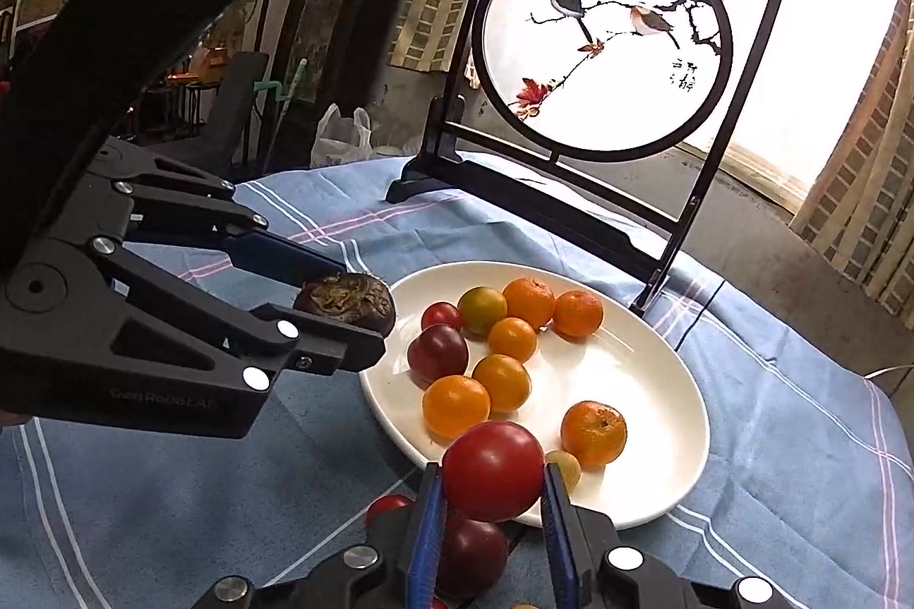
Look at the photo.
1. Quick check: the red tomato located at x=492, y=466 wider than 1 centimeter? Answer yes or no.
yes
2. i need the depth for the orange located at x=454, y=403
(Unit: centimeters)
24 centimeters or so.
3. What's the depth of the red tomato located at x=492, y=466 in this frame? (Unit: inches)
The red tomato located at x=492, y=466 sits about 4 inches away.
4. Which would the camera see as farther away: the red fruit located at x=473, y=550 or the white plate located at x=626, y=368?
I think the white plate.
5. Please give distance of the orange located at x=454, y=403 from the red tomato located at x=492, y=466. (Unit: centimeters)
Around 13 centimeters.
